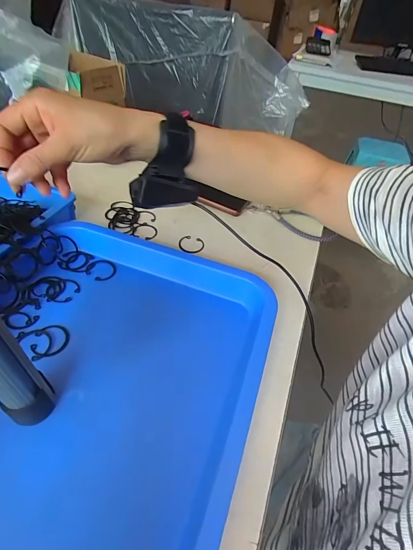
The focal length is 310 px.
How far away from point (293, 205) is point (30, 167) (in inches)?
11.16

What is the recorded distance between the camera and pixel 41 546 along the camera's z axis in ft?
0.724

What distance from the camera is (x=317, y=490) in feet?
0.855

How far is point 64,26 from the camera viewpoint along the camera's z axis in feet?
2.659

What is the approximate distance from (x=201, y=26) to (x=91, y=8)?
0.922 feet

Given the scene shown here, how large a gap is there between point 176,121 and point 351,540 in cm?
34.5

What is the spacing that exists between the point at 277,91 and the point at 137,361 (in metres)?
0.756

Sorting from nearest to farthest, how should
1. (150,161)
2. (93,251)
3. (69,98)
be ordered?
(69,98) < (150,161) < (93,251)

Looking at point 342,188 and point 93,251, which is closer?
point 342,188

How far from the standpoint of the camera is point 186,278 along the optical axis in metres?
0.392

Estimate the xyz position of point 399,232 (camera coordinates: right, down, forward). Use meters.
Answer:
(0.169, -0.038, 0.275)

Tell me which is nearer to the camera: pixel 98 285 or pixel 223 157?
pixel 223 157

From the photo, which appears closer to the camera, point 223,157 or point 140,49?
point 223,157

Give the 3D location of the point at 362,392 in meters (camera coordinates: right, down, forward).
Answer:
(0.124, 0.094, 0.251)

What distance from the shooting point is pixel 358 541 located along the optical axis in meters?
0.184

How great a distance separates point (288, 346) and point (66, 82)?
53.2cm

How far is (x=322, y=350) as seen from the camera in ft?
4.725

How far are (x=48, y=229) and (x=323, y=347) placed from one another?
4.395ft

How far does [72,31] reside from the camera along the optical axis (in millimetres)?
814

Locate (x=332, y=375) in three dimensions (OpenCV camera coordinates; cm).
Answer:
(55.9, 44.4, 139.4)

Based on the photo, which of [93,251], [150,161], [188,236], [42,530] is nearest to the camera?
[42,530]

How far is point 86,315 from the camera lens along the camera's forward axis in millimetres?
351

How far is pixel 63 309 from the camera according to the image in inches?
13.74
